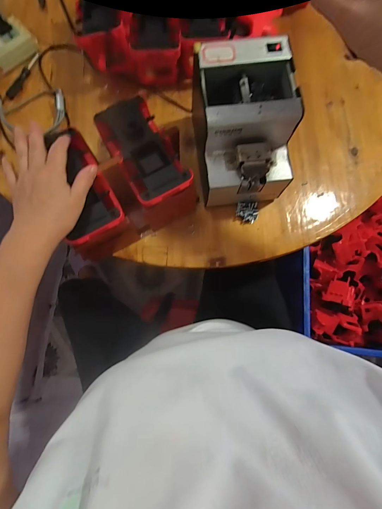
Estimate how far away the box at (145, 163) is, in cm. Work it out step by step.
Opposite edges: (123, 100), (168, 224)
Actual size ~ 20.0 cm
Size in the image = sqrt((168 - 123)**2 + (224 - 100)**2) = 132 px
Focal length ~ 270 px
Distance = focal length * actual size / size in the image = 270 * 20.0 / 132 = 40.9 cm
